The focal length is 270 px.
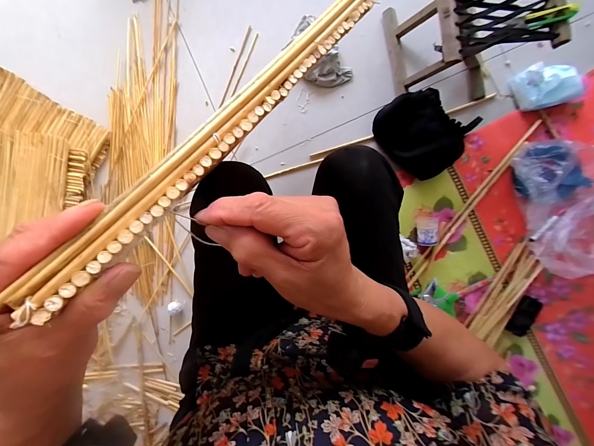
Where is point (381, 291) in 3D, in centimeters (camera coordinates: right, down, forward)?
(7.4, 6.0, 23.8)

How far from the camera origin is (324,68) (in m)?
0.743

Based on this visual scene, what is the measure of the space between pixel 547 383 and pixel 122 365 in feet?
4.326

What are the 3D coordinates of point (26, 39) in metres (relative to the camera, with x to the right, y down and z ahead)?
(-0.762, -0.516, 0.769)

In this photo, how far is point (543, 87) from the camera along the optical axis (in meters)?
0.682

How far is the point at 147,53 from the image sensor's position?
765 mm

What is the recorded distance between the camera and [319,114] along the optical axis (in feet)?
2.549

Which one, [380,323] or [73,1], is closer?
[380,323]

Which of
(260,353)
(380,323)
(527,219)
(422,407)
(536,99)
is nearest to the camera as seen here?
(380,323)

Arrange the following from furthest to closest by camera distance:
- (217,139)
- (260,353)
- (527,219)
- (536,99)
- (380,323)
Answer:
1. (527,219)
2. (536,99)
3. (260,353)
4. (380,323)
5. (217,139)

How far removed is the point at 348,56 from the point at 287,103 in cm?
20.8

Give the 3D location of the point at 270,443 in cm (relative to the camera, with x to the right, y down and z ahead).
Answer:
(-2.1, 17.7, 21.8)

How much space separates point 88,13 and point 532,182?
1272 millimetres

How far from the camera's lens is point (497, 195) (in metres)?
0.733

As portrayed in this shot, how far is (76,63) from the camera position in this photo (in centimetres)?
75.5

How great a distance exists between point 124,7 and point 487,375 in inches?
44.10

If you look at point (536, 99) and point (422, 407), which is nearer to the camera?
point (422, 407)

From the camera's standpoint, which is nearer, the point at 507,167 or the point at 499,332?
the point at 507,167

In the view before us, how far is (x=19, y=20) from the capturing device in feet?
2.534

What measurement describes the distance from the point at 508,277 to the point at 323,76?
801 mm

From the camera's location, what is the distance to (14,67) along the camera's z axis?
0.779 m

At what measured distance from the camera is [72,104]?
769 mm

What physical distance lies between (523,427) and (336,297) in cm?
20.8
